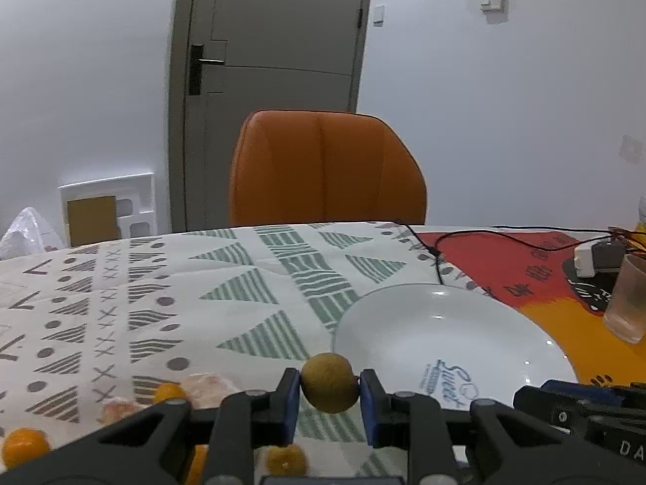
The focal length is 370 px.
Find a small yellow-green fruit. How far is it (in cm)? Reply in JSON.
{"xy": [328, 380], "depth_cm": 14.1}
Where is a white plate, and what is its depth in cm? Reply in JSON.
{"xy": [451, 345], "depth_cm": 32.5}
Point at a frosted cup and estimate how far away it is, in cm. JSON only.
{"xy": [643, 287], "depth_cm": 33.8}
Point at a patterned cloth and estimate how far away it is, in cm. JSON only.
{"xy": [46, 336], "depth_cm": 26.7}
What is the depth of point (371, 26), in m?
1.40
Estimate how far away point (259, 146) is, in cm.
67.6
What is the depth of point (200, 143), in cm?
146.5
